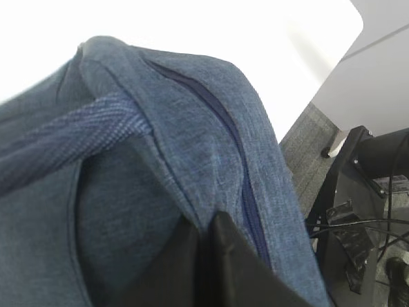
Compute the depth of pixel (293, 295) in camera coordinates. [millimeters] 72
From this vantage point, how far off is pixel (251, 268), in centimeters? 8.3
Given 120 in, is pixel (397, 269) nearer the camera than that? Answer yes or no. yes
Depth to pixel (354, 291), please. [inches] 22.1
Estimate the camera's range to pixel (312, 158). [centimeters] 156.3
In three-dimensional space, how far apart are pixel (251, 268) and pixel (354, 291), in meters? 0.567
